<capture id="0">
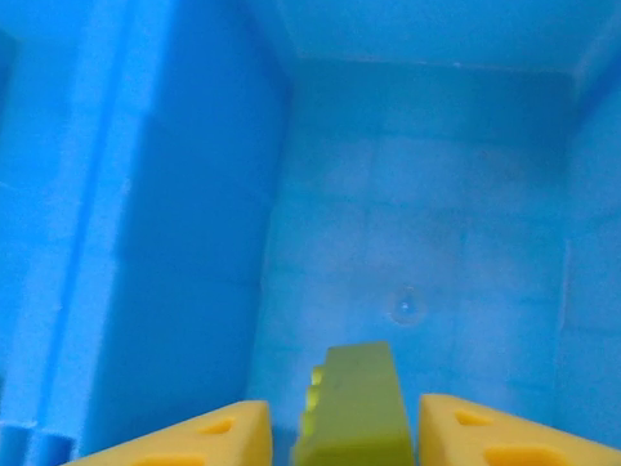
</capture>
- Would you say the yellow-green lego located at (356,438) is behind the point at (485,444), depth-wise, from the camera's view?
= yes
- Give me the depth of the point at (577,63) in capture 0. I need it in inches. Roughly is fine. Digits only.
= 8
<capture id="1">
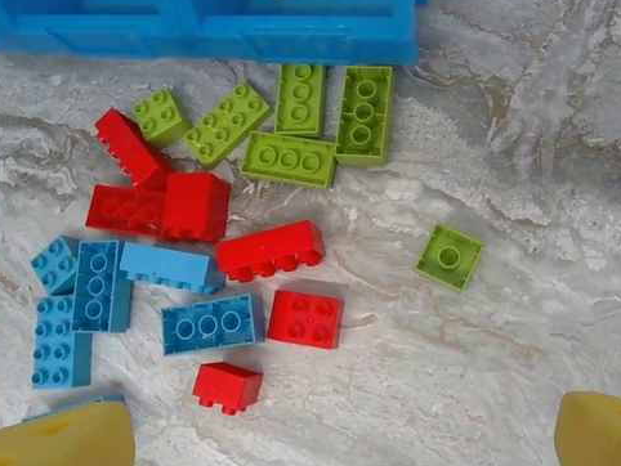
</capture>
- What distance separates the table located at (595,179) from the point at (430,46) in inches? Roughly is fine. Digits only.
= 6
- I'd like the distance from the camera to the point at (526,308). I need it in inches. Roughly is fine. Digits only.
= 12
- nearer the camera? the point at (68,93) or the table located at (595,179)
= table located at (595,179)
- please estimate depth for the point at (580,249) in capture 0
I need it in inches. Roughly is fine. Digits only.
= 7
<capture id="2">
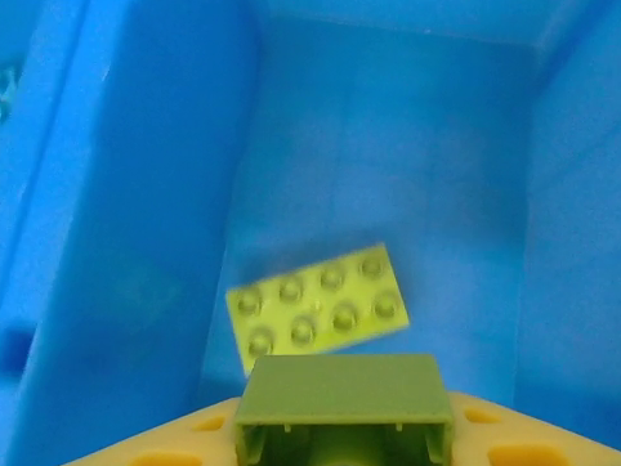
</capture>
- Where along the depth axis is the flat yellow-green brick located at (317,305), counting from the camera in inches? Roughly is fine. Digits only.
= 7
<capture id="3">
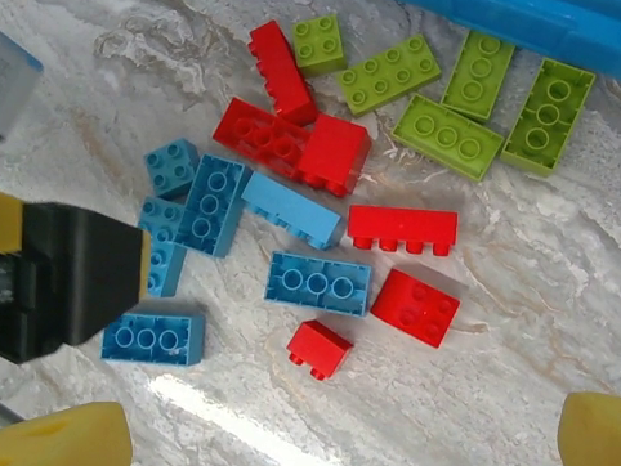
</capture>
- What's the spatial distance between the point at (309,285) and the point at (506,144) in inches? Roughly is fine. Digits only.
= 6
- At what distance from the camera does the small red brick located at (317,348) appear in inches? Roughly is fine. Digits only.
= 12
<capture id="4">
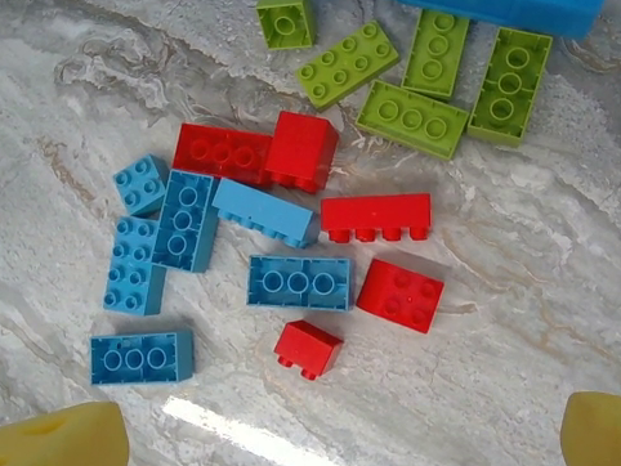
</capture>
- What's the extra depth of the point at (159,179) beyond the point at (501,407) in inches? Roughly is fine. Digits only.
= 2
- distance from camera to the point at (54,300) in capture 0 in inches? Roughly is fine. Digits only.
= 5
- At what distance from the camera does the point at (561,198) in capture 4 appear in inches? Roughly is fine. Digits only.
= 11
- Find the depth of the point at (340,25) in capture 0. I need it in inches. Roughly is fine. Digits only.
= 8
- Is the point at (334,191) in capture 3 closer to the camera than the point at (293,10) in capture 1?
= yes
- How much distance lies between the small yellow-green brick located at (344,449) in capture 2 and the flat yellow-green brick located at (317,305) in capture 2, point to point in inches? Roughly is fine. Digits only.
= 4
